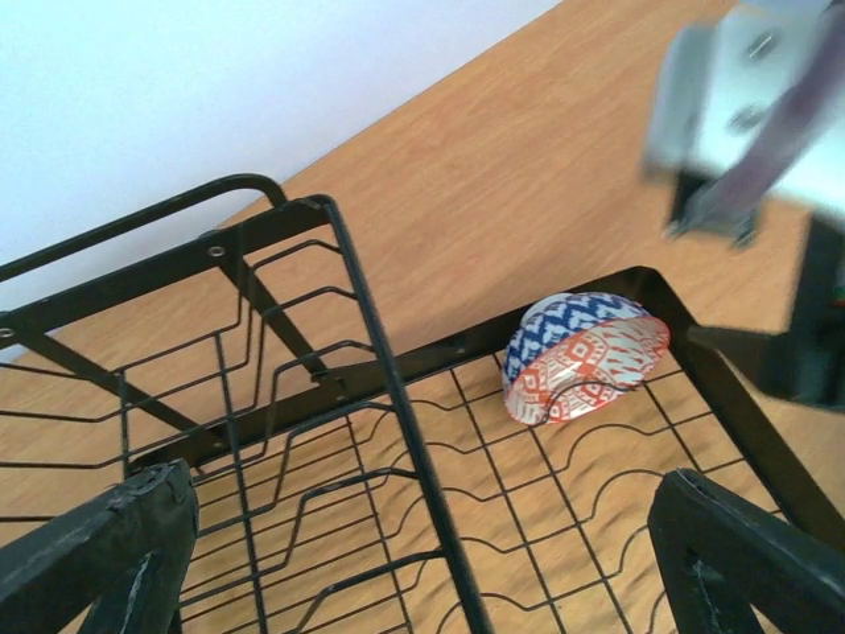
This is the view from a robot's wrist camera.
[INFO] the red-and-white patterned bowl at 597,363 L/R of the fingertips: Right.
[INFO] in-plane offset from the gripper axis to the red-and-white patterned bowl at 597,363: Right by 13.1 cm / down by 13.4 cm.
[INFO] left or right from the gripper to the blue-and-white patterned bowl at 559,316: Right.
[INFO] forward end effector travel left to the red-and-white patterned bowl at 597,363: 26.8 cm.
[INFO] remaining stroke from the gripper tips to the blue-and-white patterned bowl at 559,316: 21.4 cm.
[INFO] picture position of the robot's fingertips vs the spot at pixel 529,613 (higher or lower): Higher.
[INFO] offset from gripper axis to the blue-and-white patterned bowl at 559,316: Right by 8.2 cm / down by 6.8 cm.
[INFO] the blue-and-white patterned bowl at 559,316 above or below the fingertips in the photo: Above.
